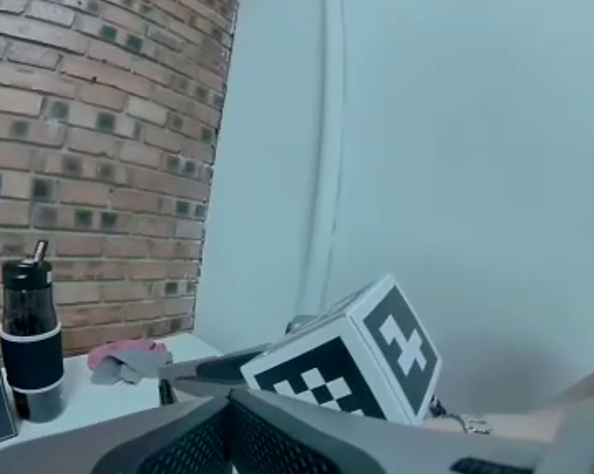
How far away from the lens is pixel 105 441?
0.04m

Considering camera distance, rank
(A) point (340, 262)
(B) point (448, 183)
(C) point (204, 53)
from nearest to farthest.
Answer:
(B) point (448, 183) → (A) point (340, 262) → (C) point (204, 53)

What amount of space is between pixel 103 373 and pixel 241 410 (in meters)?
0.45

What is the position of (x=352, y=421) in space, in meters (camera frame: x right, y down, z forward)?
(0.023, 0.064, 0.077)

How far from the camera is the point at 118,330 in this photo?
511 millimetres

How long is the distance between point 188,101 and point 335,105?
41.3 centimetres

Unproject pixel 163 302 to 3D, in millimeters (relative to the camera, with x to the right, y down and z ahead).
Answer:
(-378, 186, 628)

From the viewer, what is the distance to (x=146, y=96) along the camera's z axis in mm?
532

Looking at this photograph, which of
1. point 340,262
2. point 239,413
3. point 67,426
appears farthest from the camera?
point 340,262

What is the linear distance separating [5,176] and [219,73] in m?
0.67

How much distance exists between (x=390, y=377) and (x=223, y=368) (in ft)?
0.54

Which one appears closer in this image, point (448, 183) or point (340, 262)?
point (448, 183)

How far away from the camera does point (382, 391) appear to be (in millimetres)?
92

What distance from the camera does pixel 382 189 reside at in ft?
1.60

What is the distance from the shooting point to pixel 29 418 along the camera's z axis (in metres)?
0.16

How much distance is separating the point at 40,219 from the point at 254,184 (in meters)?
0.51

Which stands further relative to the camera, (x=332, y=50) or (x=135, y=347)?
(x=332, y=50)

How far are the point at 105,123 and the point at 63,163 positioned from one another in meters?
0.14

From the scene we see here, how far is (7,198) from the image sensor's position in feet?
0.94

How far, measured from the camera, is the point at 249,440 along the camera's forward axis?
0.08m

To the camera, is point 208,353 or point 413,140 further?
point 208,353

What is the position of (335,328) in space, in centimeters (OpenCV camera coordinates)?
(1.7, 3.7, 10.0)

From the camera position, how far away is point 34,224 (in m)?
0.34
